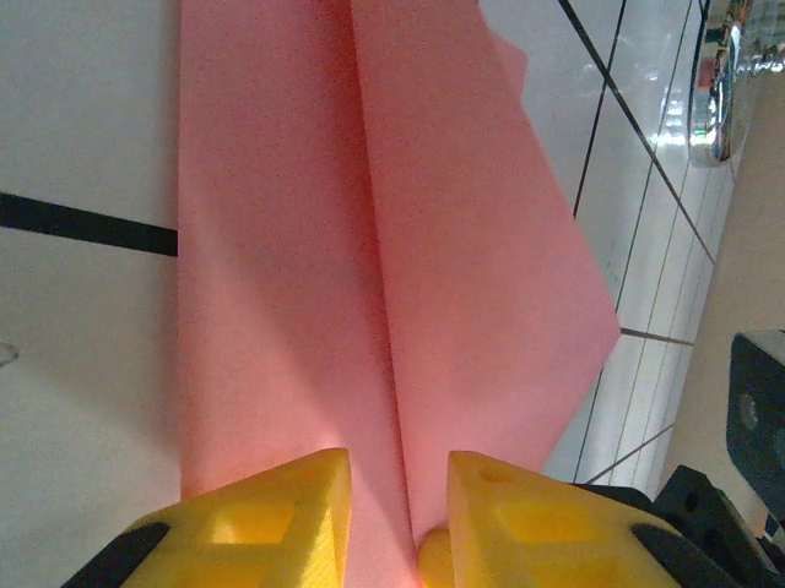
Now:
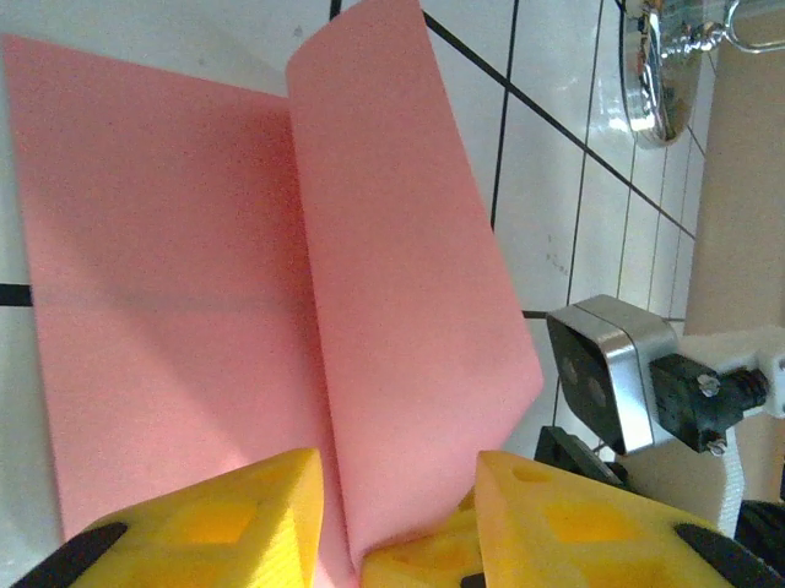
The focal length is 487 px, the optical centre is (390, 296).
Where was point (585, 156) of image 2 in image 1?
[652, 165]
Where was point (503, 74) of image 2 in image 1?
[605, 63]
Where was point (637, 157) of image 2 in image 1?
[688, 174]
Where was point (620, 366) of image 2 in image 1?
moved
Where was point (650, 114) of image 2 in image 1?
[712, 131]
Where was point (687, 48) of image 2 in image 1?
[757, 67]
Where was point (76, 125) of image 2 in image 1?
[234, 35]
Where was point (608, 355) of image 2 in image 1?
moved
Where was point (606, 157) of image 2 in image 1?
[666, 170]
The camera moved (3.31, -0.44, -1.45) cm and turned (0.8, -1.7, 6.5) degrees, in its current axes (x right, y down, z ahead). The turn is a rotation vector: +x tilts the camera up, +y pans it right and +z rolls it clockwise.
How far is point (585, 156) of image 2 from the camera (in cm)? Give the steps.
Match in image 1: (652, 165)
Lens distortion: small
Without the rotation = (652, 165) rotated by (-0.8, 1.7, -6.5) degrees = (653, 140)
Disparity in x = 653 - 585 = 68 px
Pixels from centre = 653 - 390 = 263 px
Depth = (focal length * move right - pixels from centre * move ahead) / disparity = (487 * 3.31 - 263 * (-1.45)) / 68 = (1611.97 - (-381.35)) / 68 = 1993.32 / 68 = 29.3 cm
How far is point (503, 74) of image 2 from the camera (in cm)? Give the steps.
Match in image 1: (605, 63)
Lens distortion: small
Without the rotation = (605, 63) rotated by (-0.8, 1.7, -6.5) degrees = (593, 45)
Disparity in x = 593 - 503 = 90 px
Pixels from centre = 593 - 390 = 203 px
Depth = (focal length * move right - pixels from centre * move ahead) / disparity = (487 * 3.31 - 203 * (-1.45)) / 90 = (1611.97 - (-294.35)) / 90 = 1906.32 / 90 = 21.2 cm
